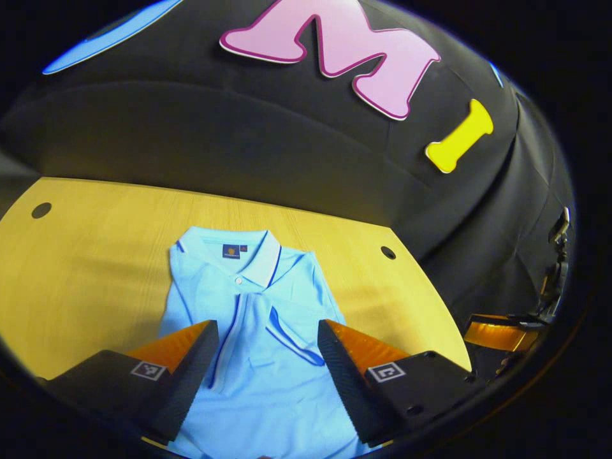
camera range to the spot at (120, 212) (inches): 9.5
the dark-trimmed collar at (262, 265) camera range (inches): 11.5
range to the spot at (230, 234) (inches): 12.4
